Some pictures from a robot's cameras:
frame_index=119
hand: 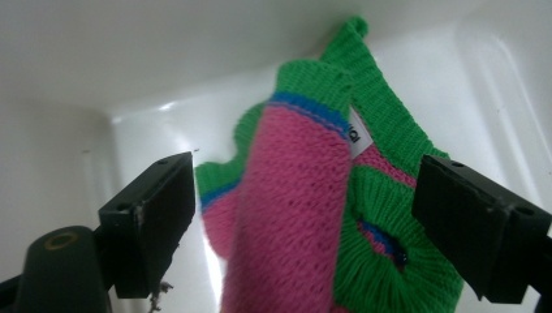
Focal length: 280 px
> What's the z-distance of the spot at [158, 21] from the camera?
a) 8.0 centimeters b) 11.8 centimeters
b) 11.8 centimeters
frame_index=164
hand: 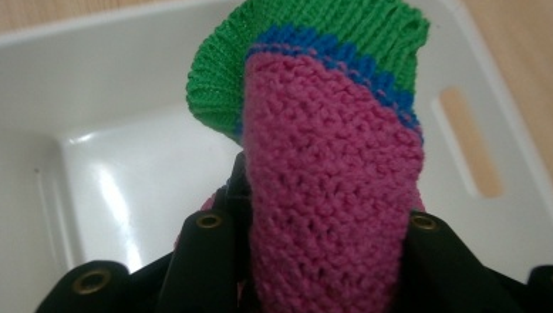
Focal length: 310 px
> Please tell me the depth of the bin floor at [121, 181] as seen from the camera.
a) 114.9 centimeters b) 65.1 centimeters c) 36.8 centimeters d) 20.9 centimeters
d) 20.9 centimeters
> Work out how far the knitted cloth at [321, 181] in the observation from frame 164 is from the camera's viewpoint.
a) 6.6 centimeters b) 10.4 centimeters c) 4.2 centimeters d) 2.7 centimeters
a) 6.6 centimeters
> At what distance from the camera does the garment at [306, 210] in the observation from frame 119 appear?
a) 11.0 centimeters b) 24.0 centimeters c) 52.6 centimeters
a) 11.0 centimeters
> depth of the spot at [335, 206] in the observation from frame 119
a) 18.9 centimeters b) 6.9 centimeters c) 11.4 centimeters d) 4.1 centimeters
c) 11.4 centimeters
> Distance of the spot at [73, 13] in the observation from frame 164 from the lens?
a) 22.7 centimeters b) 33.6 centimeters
a) 22.7 centimeters
